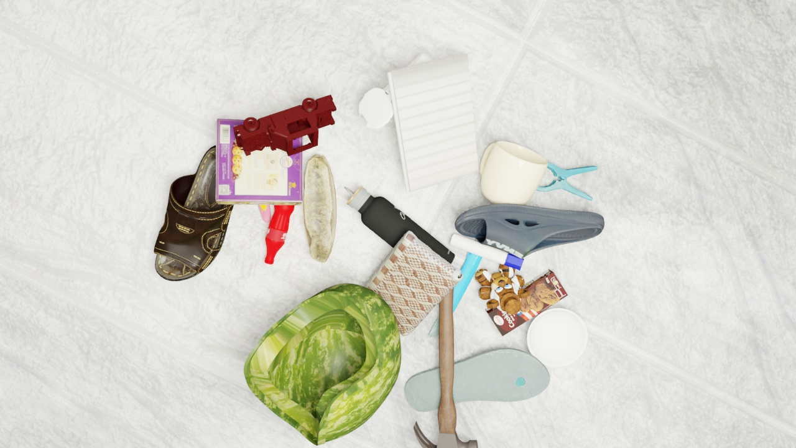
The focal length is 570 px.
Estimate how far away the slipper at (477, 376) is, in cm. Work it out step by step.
Opposite edges: (404, 387), (547, 370)
Real span parallel to the image plane ~ 26.9 cm
Span in the image = sqrt((547 - 404)**2 + (387 - 370)**2) = 144 px
Distance = focal length * real span / span in the image = 570 * 26.9 / 144 = 106.5 cm
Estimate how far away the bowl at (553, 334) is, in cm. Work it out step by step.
Opposite edges: (526, 337), (588, 337)
Real span parallel to the image plane ~ 11.5 cm
Span in the image = 588 - 526 = 62 px
Distance = focal length * real span / span in the image = 570 * 11.5 / 62 = 105.7 cm
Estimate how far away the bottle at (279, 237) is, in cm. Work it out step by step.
Opposite edges: (284, 205), (267, 264)
Real span parallel to the image plane ~ 11.1 cm
Span in the image = sqrt((284 - 267)**2 + (264 - 205)**2) = 61 px
Distance = focal length * real span / span in the image = 570 * 11.1 / 61 = 103.7 cm
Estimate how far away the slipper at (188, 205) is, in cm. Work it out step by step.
Opposite edges: (215, 146), (179, 281)
Real span parallel to the image plane ~ 24.7 cm
Span in the image = sqrt((215 - 179)**2 + (281 - 146)**2) = 140 px
Distance = focal length * real span / span in the image = 570 * 24.7 / 140 = 100.6 cm
